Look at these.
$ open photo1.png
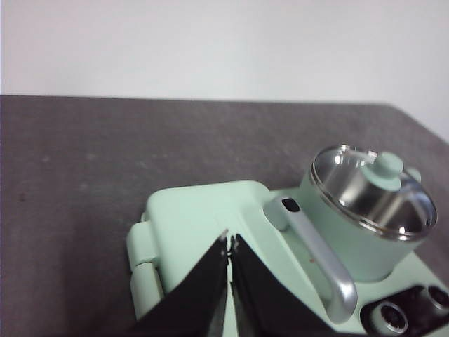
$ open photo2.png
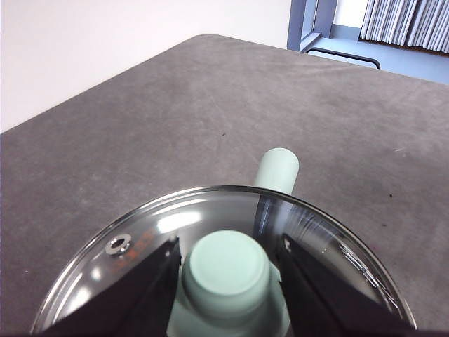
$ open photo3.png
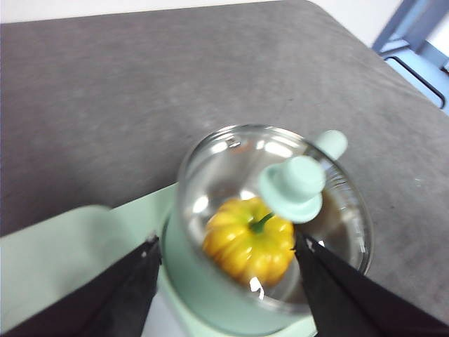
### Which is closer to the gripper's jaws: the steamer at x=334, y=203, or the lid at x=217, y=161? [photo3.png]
The lid

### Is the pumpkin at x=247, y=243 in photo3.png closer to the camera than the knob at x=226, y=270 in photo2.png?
No

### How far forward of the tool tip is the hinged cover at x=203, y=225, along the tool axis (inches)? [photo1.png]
8.0 inches

